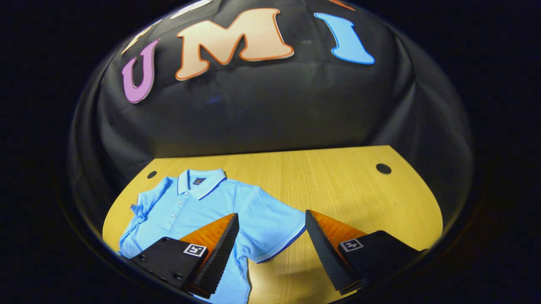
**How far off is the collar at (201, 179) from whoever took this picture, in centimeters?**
Approximately 36.2 cm.

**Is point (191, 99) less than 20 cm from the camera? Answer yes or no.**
No.

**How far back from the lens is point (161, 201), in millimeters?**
Approximately 278 mm.

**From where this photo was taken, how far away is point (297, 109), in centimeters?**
Approximately 37.6 cm.

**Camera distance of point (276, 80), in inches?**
Approximately 12.9 in.

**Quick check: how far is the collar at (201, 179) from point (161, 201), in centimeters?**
Approximately 16.0 cm.

